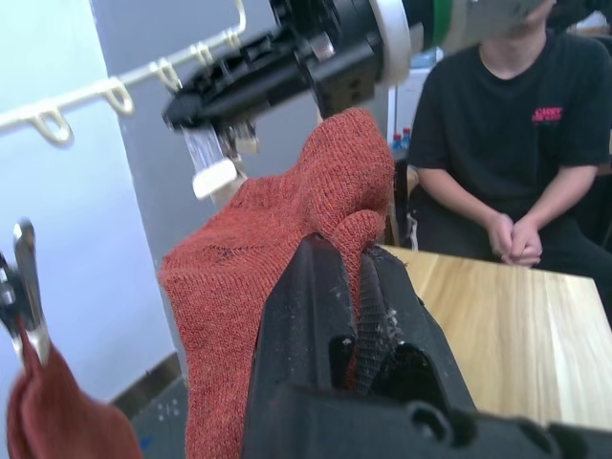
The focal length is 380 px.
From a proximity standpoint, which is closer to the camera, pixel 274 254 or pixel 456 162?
pixel 274 254

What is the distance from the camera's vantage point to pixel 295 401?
4.7cm

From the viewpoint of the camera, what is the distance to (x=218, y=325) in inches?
4.00

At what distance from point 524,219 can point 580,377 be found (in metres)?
0.65

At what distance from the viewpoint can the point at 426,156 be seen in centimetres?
97.6

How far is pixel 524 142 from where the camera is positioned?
0.88 metres

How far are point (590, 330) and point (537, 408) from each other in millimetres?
114

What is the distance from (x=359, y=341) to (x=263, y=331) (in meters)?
0.02

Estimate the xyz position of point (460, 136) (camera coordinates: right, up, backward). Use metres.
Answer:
(0.378, 0.228, -0.914)

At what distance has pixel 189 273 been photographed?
10.7 cm

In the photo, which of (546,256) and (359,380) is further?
(546,256)

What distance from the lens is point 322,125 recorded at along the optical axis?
4.58 inches

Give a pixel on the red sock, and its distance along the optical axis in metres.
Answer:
[277, 259], 0.106 metres

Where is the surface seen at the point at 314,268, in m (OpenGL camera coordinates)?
(0.002, -0.008, -0.074)

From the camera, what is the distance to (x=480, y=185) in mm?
932

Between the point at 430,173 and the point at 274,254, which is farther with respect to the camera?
the point at 430,173

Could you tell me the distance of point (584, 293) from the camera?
40.4cm

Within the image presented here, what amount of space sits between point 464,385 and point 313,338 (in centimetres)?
2.5
